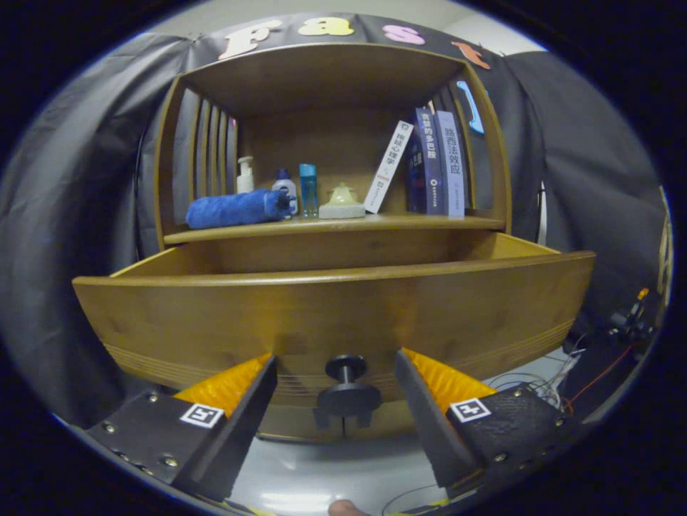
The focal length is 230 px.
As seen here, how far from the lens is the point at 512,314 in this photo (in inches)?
5.73

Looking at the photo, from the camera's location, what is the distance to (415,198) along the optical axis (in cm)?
51.0

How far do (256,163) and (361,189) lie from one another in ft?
1.018

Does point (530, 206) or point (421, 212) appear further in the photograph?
point (530, 206)

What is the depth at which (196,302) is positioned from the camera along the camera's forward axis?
12.7 centimetres

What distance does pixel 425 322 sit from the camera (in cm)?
13.9

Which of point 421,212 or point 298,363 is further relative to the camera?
point 421,212

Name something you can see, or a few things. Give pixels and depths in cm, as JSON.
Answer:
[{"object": "table", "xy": [388, 221], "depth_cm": 30.0}, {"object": "rolled blue towel", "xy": [235, 209], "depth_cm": 33.2}, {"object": "dark round drawer knob", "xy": [346, 390], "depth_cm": 11.3}]

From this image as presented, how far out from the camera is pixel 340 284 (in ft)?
0.420

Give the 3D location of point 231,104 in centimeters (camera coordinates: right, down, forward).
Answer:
(-28.4, -46.2, 42.8)

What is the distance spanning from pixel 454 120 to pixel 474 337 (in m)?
0.492

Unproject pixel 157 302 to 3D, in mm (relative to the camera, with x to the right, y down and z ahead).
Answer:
(-133, 35, 126)

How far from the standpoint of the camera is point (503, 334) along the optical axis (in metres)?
0.150

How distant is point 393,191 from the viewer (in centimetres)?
61.7

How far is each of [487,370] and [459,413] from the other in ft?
0.467

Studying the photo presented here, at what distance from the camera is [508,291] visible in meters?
0.138

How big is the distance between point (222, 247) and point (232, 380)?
0.352 metres

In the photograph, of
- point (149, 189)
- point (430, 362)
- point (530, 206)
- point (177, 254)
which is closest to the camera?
point (430, 362)
